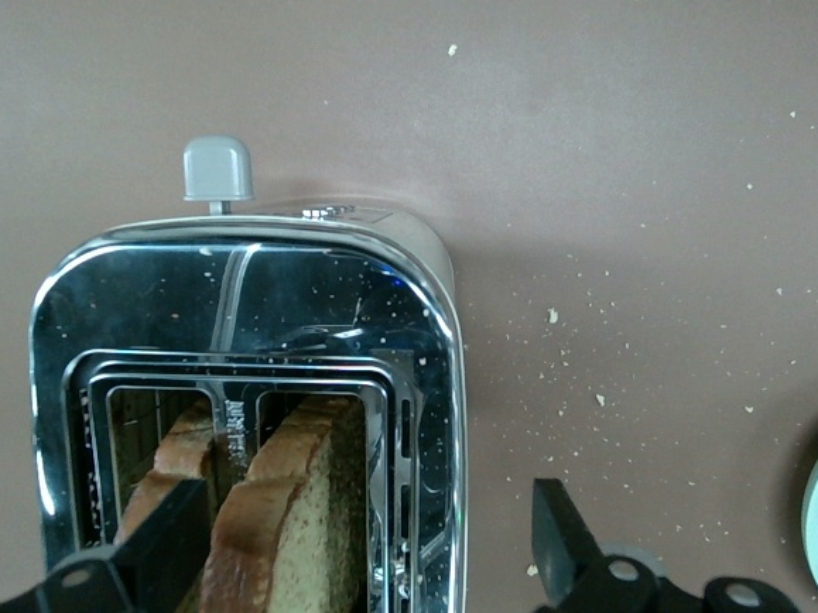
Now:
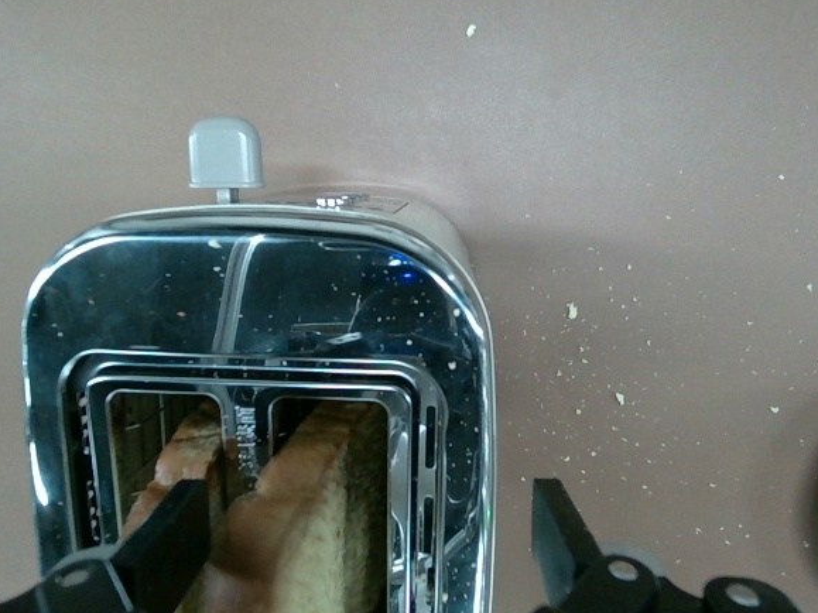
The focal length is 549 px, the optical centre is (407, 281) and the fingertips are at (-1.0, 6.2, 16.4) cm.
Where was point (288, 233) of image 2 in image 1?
[274, 242]
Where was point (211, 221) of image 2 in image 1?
[203, 230]
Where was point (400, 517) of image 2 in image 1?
[378, 504]
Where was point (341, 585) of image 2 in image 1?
[322, 571]
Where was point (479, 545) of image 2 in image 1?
[452, 533]
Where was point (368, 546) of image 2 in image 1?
[348, 538]
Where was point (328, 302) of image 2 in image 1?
[309, 304]
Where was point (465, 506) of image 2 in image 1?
[442, 495]
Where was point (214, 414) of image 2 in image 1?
[207, 409]
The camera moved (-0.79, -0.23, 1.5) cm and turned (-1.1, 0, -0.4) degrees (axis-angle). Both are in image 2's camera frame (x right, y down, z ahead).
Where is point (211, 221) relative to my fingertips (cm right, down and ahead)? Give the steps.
Match in image 1: (203, 230)
Lens distortion: small
Corrected for the turn = (203, 230) rotated by (1.1, 0, 0.4) degrees = (203, 218)
Shift in x = 203 - 211 = -8 px, too small to triangulate
Depth by eye ≈ 15.9 cm
Right of the camera = (x - centre x) * depth / focal length = (211 - 407) * 15.9 / 549 = -5.7 cm
Down from the camera = (y - centre y) * depth / focal length = (221 - 281) * 15.9 / 549 = -1.7 cm
Offset = (right, down, depth) - fingertips = (-5.7, -1.7, 15.9) - (-1.0, 6.2, 16.4) = (-4.7, -7.9, -0.5) cm
Between the fingers? no
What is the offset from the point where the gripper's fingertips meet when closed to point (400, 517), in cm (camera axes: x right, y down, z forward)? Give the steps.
Match in image 1: (378, 504)
Lens distortion: small
Corrected for the turn = (378, 504) rotated by (1.1, 0, 0.4) degrees = (377, 492)
Shift in y = 492 - 517 = -25 px
Pixels from centre = 492 - 281 = 211 px
Depth = (focal length * move down - pixels from centre * move ahead) / shift = (549 * (-0.23) - 211 * 1.5) / (-25) = (-126.27 - 316.5) / (-25) = -442.77 / (-25) = 17.7 cm
Right of the camera = (x - centre x) * depth / focal length = (400 - 407) * 17.7 / 549 = -0.2 cm
Down from the camera = (y - centre y) * depth / focal length = (517 - 281) * 17.7 / 549 = 7.6 cm
Offset = (right, down, depth) - fingertips = (-0.2, 7.6, 17.7) - (-1.0, 6.2, 16.4) = (0.8, 1.4, 1.3) cm
Between the fingers? maybe
